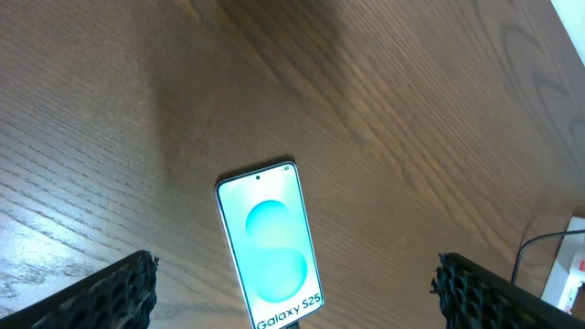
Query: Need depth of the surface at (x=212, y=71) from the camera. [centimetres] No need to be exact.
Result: 22
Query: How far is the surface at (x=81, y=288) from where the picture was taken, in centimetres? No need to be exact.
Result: 7
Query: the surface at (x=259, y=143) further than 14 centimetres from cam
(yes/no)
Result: yes
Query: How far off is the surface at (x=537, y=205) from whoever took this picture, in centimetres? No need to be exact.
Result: 46
